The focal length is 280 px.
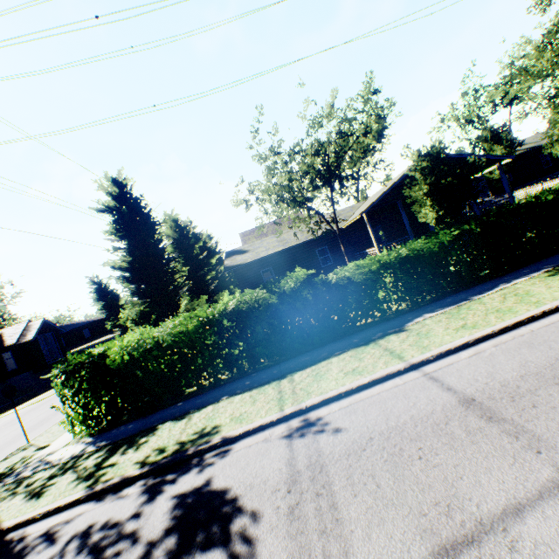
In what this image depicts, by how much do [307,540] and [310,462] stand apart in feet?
3.72

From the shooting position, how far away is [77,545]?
4117mm

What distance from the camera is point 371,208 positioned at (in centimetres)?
1880

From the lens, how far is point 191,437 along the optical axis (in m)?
5.93

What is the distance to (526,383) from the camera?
395 centimetres

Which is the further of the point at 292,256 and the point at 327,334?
the point at 292,256

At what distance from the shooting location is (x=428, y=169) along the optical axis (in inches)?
545

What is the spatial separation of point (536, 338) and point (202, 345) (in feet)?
26.0

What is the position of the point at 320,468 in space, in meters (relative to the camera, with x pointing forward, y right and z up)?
(3.81, 0.55, -2.58)

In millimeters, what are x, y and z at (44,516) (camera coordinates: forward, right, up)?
(5195, -4375, -4408)

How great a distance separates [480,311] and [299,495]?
19.7 ft

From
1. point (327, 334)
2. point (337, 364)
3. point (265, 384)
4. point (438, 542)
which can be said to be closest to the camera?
point (438, 542)

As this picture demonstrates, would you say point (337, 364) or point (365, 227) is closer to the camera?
point (337, 364)

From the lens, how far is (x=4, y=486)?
7.09m

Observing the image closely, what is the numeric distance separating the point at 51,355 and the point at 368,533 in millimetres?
45083

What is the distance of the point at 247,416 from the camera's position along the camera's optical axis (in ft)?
19.4

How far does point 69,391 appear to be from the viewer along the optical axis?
8484 millimetres

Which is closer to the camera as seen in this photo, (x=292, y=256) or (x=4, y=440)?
(x=4, y=440)

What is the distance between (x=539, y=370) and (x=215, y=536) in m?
4.96

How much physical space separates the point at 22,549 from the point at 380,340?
7.89 metres

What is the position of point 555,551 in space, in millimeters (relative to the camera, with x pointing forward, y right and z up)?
(2082, 2053, -2027)

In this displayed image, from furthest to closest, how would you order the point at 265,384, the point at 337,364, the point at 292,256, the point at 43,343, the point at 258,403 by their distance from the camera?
1. the point at 43,343
2. the point at 292,256
3. the point at 265,384
4. the point at 337,364
5. the point at 258,403

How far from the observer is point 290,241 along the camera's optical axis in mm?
23641
